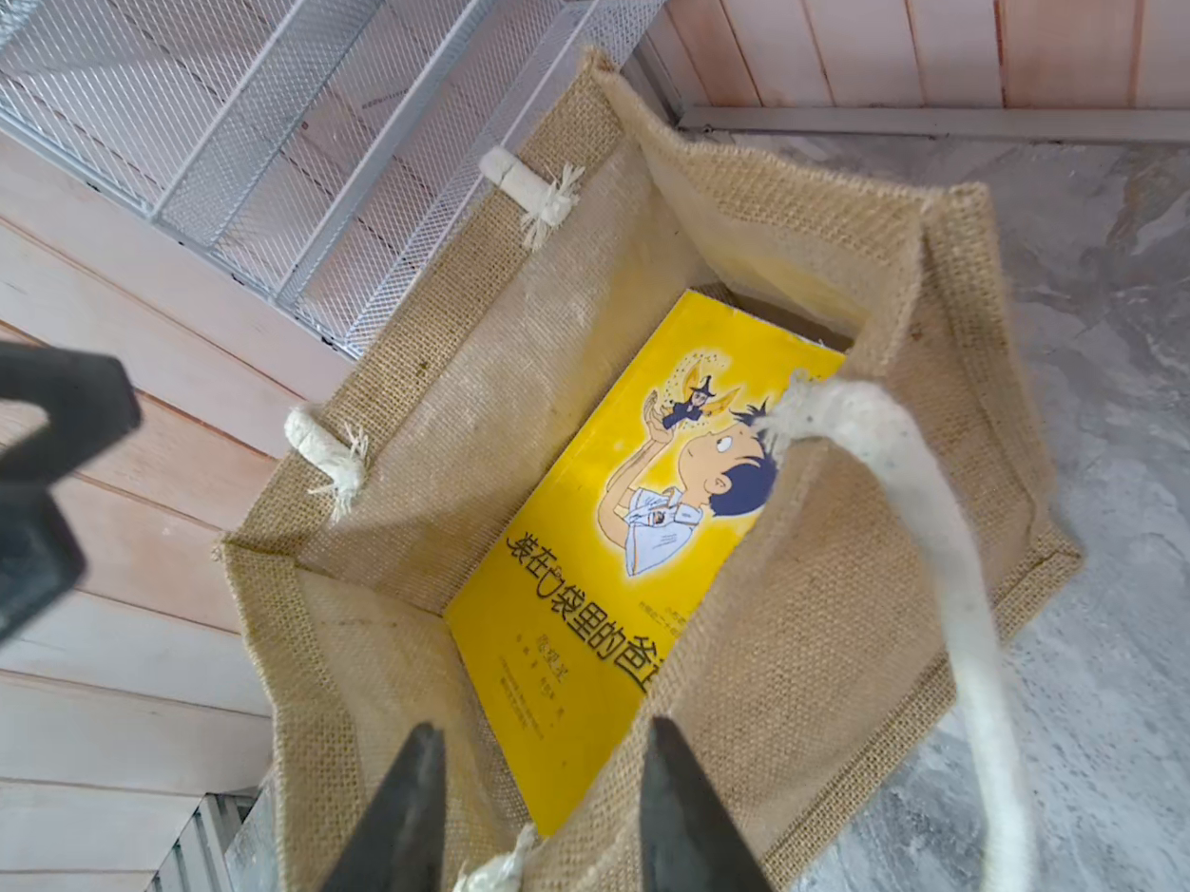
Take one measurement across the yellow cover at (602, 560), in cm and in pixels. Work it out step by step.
Real span ≈ 20.9 cm
Endpoints: (497, 736), (750, 315)
Span in the image = √((750 - 497)² + (736 - 315)²) = 491 px
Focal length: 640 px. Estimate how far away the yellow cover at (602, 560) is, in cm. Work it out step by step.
Distance = focal length × real span / span in the image = 640 × 20.9 / 491 = 27.2 cm
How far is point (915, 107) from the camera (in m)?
0.454
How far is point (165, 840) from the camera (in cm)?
56.3
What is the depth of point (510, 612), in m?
0.311
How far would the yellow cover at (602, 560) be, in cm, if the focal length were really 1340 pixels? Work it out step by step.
Distance = focal length × real span / span in the image = 1340 × 20.9 / 491 = 57.0 cm
